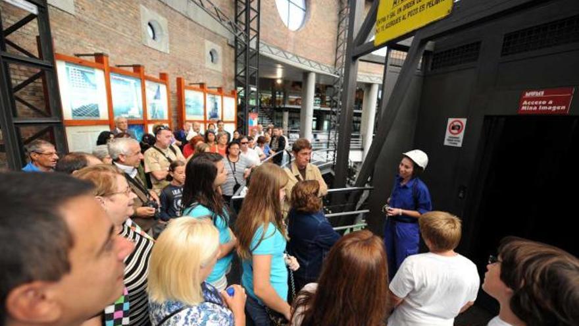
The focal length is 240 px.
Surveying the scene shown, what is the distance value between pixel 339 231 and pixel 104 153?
11.5 feet

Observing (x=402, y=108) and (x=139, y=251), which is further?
(x=402, y=108)

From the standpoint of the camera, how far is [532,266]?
89cm

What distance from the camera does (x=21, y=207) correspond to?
1.59ft

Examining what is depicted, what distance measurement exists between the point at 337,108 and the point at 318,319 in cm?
1647

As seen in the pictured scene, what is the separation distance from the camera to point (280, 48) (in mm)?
13477

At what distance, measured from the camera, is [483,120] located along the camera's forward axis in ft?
8.61

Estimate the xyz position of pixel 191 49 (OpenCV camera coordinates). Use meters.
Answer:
(-3.73, -4.31, 9.03)

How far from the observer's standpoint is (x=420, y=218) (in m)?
1.70

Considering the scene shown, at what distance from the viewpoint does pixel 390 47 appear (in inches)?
117

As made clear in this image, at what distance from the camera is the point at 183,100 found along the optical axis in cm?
810

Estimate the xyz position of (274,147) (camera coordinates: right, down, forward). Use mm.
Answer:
(-510, -544, 8203)

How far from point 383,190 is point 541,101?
2.08m

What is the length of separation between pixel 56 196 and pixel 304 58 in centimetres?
1583

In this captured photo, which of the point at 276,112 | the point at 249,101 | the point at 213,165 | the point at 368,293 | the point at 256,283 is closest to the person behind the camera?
the point at 368,293

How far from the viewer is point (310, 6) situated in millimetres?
14953

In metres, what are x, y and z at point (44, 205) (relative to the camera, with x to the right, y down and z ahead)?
(-0.52, 0.09, 0.50)

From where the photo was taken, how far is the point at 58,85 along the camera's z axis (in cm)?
382

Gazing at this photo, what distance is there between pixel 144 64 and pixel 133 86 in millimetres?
1699

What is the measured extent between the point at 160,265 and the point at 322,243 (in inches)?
44.3

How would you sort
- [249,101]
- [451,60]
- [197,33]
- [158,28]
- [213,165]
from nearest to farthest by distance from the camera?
[213,165], [451,60], [158,28], [197,33], [249,101]

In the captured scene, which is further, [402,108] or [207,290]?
[402,108]

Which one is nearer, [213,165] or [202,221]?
[202,221]
